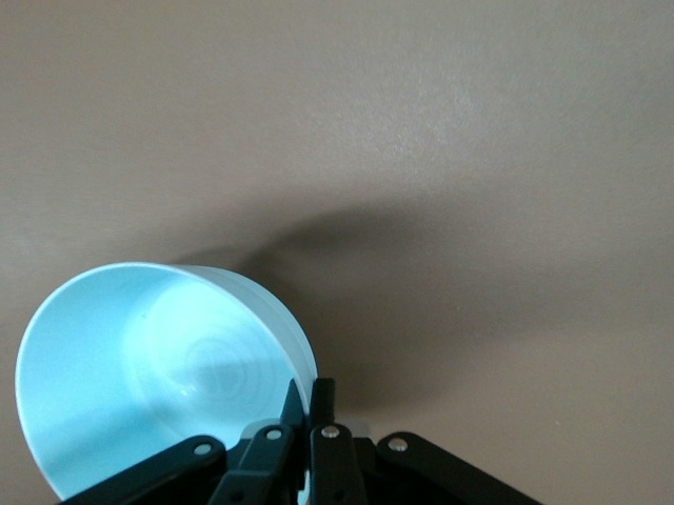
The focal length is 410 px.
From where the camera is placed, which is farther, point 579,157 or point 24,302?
point 24,302

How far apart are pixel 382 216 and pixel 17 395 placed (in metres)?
0.17

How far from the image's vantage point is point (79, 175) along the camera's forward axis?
0.21 meters

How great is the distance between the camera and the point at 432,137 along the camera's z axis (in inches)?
7.64

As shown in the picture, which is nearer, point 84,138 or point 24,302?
point 84,138

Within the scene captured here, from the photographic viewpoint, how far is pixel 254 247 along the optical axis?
21.3 centimetres

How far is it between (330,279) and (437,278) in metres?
0.06

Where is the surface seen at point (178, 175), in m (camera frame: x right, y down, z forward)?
(-0.082, -0.040, 0.207)

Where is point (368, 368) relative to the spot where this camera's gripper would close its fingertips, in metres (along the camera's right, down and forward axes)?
(0.026, 0.002, 0.057)

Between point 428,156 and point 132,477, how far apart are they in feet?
0.55

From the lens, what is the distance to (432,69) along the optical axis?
188 mm

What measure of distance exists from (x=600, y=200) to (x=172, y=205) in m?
0.21

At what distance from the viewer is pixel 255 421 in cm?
20.3

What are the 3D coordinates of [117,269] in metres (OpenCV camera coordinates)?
(-0.085, 0.006, 0.154)

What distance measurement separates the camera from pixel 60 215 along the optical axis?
0.710ft

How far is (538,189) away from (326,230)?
4.12 inches

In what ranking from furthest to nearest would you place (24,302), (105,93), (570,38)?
1. (24,302)
2. (105,93)
3. (570,38)

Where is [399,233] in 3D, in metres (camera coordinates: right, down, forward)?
(0.030, -0.011, 0.204)

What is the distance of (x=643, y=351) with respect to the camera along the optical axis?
206mm

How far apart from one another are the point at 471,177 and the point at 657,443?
0.573 ft

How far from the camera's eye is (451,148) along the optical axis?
19.4cm

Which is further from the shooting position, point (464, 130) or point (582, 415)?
point (582, 415)

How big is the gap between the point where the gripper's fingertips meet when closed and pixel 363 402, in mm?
69

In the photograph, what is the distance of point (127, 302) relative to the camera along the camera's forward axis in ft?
0.61

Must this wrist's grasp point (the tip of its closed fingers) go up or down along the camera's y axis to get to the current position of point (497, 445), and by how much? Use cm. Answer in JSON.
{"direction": "down", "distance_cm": 4.6}

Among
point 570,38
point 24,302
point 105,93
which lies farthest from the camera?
point 24,302

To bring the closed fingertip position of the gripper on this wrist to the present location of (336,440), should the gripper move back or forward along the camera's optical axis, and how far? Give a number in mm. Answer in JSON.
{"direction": "back", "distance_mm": 50}
